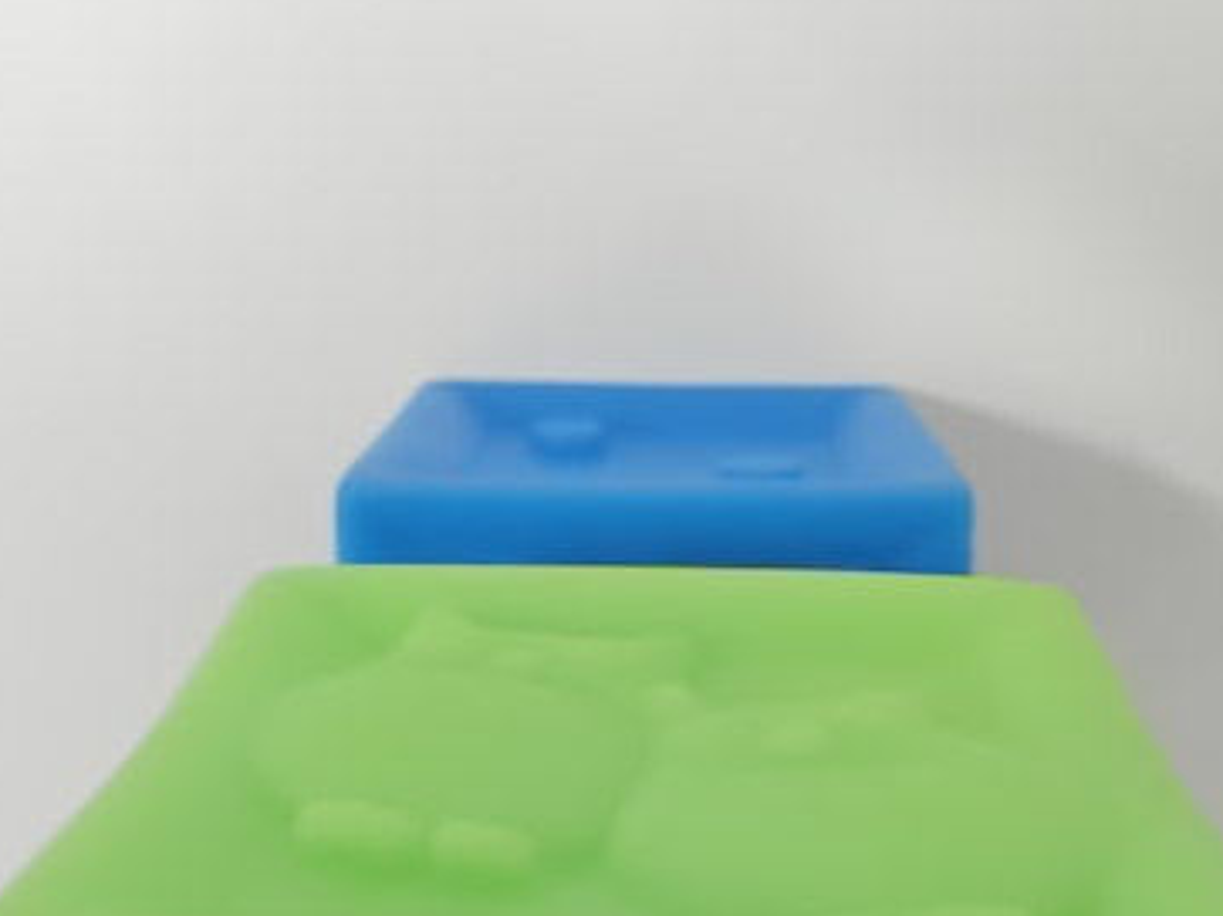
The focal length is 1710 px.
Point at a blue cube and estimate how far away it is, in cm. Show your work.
Position in the image: (812, 478)
Opposite edges: (349, 470), (964, 481)
Apparent span = sqrt((964 - 349)^2 + (481 - 470)^2) = 615 px
Actual span: about 5.2 cm
Depth = focal length * actual span / apparent span = 1710 * 5.2 / 615 = 14.5 cm
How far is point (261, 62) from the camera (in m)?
0.182
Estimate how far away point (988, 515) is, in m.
0.195
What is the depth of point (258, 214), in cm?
18.6
